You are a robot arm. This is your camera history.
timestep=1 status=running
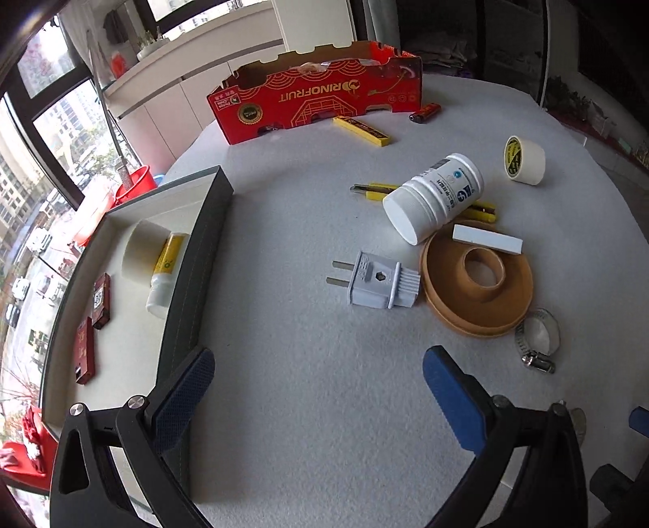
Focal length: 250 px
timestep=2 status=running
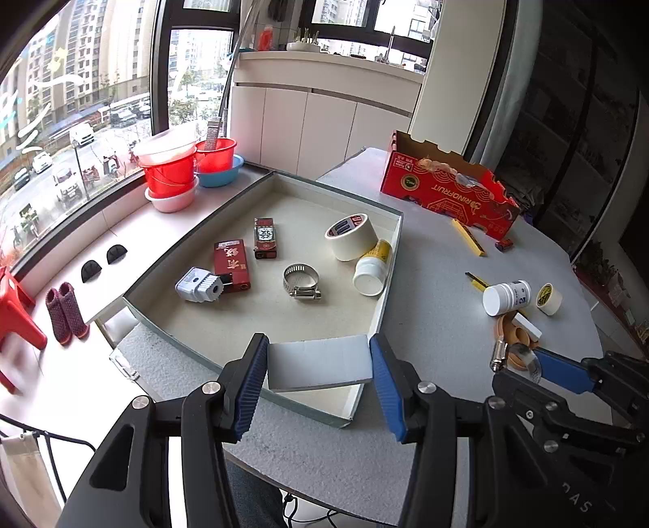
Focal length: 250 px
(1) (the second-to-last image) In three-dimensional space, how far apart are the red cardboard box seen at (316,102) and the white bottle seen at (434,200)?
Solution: Approximately 24.1 cm.
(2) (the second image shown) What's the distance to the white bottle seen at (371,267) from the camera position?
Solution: Approximately 24.3 cm.
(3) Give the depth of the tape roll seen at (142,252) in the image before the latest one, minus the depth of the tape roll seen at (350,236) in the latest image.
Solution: -9.6 cm.
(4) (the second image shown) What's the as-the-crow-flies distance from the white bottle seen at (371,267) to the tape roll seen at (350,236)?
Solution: Approximately 3.8 cm.
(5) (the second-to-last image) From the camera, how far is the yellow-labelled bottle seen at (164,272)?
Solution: Approximately 15.1 cm.
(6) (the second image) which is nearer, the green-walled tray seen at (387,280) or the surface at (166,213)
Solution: The green-walled tray seen at (387,280).
